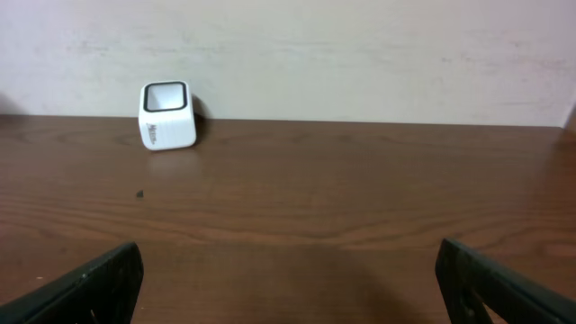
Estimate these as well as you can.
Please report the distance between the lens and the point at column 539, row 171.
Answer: Approximately 43.9 cm.
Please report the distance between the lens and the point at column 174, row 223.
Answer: Approximately 34.4 cm.
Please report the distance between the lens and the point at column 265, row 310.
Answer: Approximately 25.1 cm.
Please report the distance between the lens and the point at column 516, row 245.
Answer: Approximately 31.2 cm.
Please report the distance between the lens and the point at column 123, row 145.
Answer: Approximately 51.4 cm.
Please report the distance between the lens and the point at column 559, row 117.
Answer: Approximately 57.3 cm.
